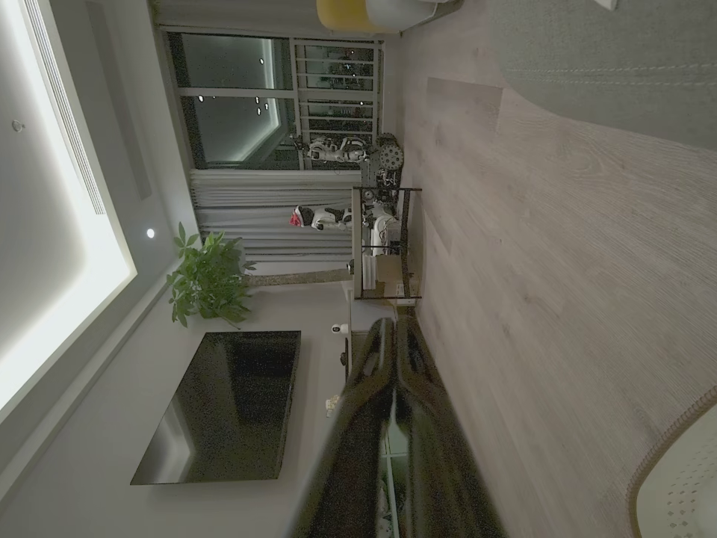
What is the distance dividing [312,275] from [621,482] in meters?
2.62

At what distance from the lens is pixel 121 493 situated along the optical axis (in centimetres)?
205.0

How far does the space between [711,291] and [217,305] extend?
3.24 m

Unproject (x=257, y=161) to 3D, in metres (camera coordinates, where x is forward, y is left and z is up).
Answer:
(3.986, 1.030, 1.106)

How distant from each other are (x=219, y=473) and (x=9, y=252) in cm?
206.5

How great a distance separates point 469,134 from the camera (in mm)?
1451

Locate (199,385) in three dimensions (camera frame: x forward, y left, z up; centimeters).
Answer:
(251.9, 101.8, -75.2)

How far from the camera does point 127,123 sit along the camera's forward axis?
352.6 cm

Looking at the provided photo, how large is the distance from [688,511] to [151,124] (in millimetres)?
4243

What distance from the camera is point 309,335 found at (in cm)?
288.3

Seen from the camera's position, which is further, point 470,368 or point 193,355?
point 193,355

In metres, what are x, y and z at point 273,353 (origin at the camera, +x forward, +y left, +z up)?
(2.711, 0.585, -0.600)

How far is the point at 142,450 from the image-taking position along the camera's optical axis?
2267 millimetres

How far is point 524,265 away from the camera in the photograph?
101.5cm

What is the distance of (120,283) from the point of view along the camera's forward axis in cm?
343.9

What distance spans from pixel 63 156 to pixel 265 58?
1.84 m

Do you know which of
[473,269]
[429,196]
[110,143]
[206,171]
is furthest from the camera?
[206,171]

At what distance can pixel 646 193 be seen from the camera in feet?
1.85

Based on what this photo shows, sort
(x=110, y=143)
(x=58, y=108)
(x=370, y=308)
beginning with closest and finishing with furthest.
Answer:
(x=370, y=308) < (x=58, y=108) < (x=110, y=143)

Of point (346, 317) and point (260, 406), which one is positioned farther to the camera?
point (346, 317)

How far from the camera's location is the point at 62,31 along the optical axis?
279.0cm

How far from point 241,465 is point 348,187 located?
2.60 m

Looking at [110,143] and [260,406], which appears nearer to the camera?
[260,406]
